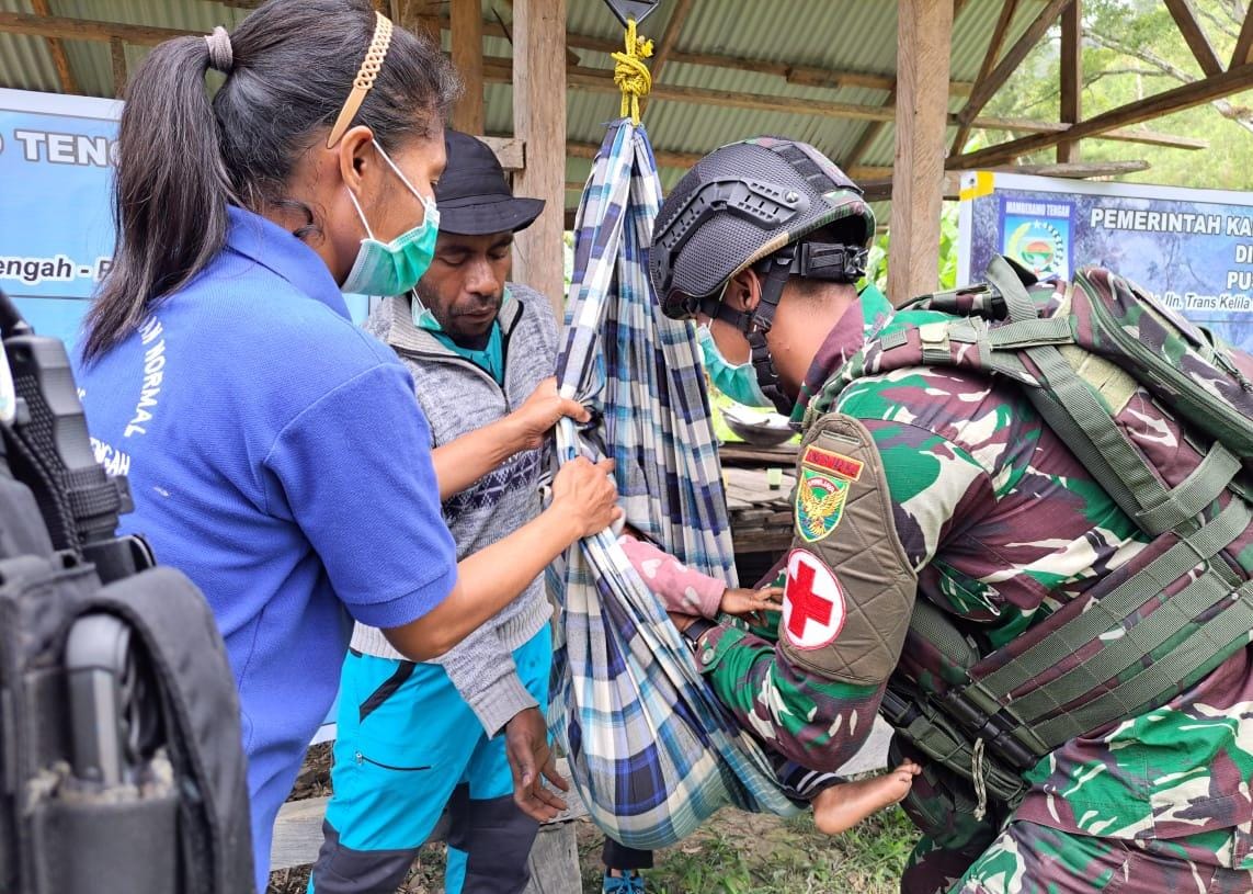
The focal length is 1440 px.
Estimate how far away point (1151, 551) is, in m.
1.548
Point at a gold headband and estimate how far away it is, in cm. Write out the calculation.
Location: (364, 78)
Opposite edges: (330, 148), (390, 19)
Size in pixels = √((390 − 330)² + (148 − 19)²) = 142 px
True size ≈ 14.3 cm
Depth = focal length × true size / size in pixels = 1440 × 14.3 / 142 = 145.0 cm
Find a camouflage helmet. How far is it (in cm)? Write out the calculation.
Location: (752, 219)
Opposite edges: (649, 255), (855, 184)
Size in pixels = √((855 − 649)² + (255 − 184)²) = 218 px
True size ≈ 27.1 cm
Depth = focal length × true size / size in pixels = 1440 × 27.1 / 218 = 179.0 cm
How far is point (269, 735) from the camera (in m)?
1.348
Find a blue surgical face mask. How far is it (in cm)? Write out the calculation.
Location: (396, 252)
Opposite edges: (374, 294), (419, 192)
Size in pixels = √((419 − 374)² + (294 − 192)²) = 111 px
True size ≈ 12.3 cm
Depth = focal length × true size / size in pixels = 1440 × 12.3 / 111 = 159.6 cm
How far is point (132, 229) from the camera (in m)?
1.402
